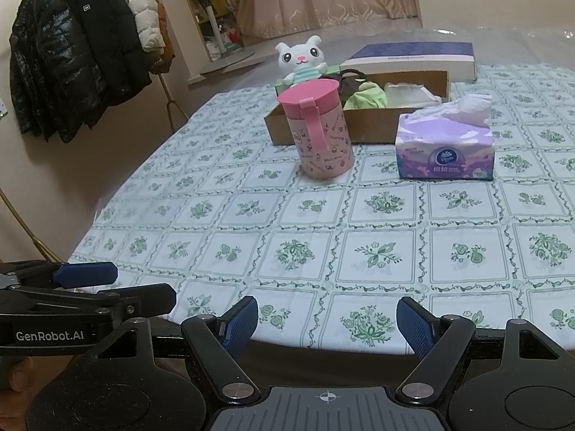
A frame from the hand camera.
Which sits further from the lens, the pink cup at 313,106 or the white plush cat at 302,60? The white plush cat
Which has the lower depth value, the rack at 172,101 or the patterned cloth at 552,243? The patterned cloth
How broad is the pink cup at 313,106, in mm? About 81mm
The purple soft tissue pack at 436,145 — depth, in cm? About 37.0cm
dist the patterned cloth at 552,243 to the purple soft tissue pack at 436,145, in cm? About 19.2cm
